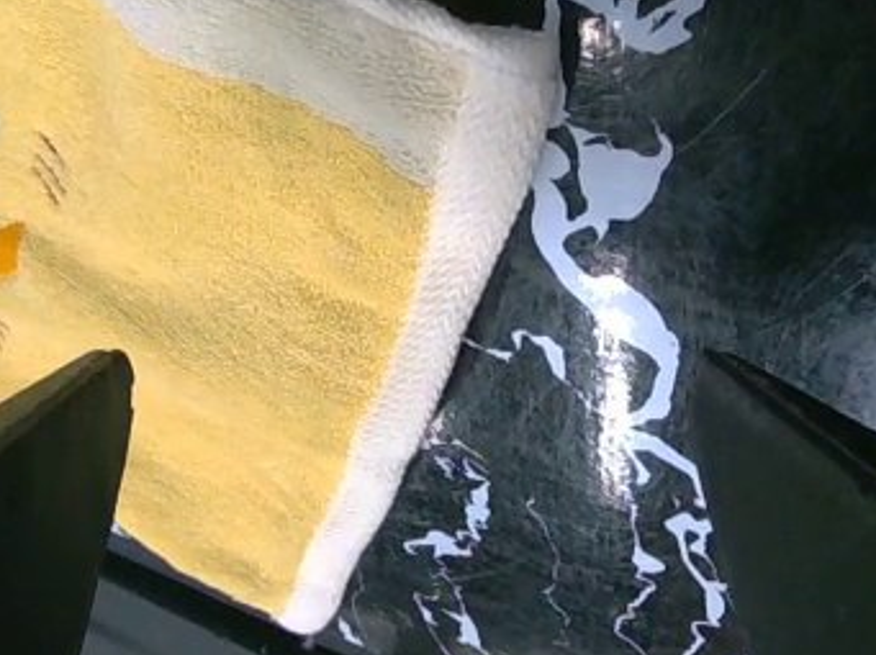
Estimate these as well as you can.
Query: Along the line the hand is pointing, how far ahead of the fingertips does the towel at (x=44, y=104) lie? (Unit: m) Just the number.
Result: 0.076
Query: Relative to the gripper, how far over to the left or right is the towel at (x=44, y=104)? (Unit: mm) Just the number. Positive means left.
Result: +76
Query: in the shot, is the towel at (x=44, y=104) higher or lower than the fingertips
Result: higher
